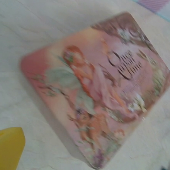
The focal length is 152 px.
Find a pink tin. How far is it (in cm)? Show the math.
Location: (93, 85)
Edges: (70, 35), (136, 127)
Span in the image = sqrt((136 - 70)**2 + (127 - 35)**2) = 113 px
Actual span ~ 17.6 cm
Depth = focal length * actual span / span in the image = 152 * 17.6 / 113 = 23.7 cm
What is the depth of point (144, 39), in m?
0.312
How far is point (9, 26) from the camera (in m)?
0.281
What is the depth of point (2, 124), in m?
0.230
